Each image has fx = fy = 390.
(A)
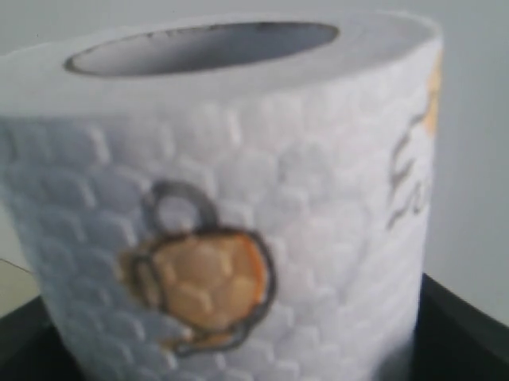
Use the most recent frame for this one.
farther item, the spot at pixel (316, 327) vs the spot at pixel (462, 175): spot at pixel (462, 175)
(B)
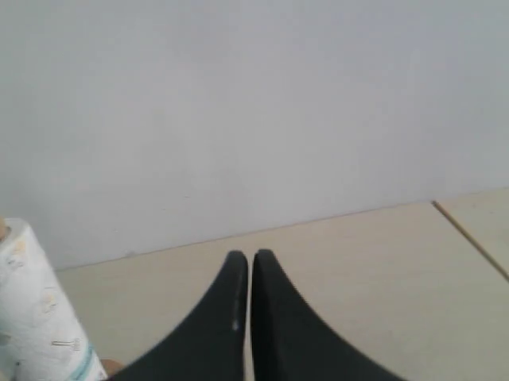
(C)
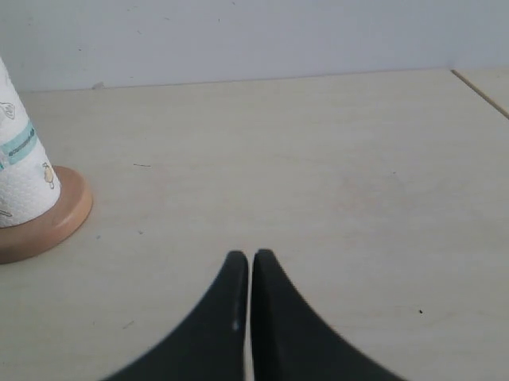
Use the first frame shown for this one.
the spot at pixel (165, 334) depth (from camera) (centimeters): 6
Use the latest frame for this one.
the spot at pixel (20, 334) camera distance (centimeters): 29
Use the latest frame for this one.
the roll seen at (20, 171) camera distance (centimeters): 35
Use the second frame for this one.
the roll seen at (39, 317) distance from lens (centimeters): 38
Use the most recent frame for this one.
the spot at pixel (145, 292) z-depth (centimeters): 32
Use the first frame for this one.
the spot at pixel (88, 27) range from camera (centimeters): 51
